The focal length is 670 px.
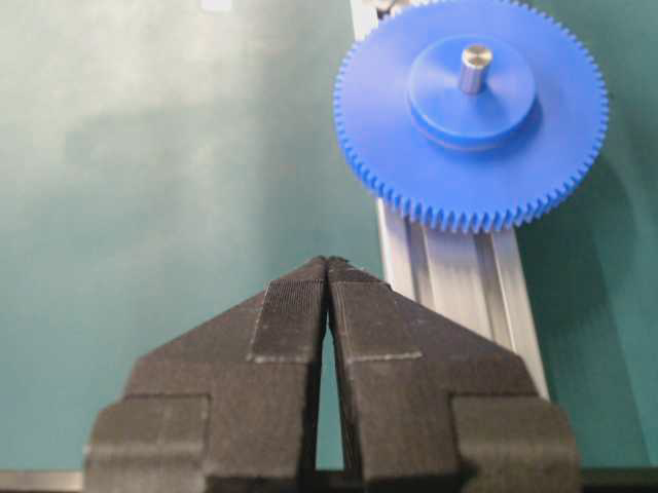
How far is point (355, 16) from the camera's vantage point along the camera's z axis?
360 millimetres

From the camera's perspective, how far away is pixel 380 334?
0.345 feet

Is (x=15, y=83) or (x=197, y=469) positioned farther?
(x=15, y=83)

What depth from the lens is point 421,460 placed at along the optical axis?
0.252 feet

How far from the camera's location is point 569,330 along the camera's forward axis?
12.03 inches

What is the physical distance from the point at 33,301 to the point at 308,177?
150 millimetres

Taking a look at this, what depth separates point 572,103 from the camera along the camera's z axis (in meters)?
0.274

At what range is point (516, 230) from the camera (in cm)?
32.6

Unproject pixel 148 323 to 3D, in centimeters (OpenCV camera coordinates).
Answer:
(-8.5, 3.2, 32.1)

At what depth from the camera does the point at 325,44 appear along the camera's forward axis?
0.378 m

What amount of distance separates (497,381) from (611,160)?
28.7cm

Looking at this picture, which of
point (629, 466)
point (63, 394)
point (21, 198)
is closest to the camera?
point (629, 466)

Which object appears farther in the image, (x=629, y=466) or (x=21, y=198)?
(x=21, y=198)

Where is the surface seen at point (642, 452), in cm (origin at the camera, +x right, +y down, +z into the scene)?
(13.4, 8.3, 28.3)

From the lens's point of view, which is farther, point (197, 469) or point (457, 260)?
point (457, 260)

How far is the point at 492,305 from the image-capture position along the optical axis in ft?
0.986

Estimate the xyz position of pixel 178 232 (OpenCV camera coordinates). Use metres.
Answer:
(-0.074, -0.012, 0.339)

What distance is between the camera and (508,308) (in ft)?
0.974

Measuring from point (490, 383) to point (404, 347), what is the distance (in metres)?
0.016

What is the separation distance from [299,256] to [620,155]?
0.560 ft

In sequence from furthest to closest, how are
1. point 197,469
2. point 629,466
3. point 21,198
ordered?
1. point 21,198
2. point 629,466
3. point 197,469

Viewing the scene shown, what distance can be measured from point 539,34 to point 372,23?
0.323ft

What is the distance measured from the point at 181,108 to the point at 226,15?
2.65 inches
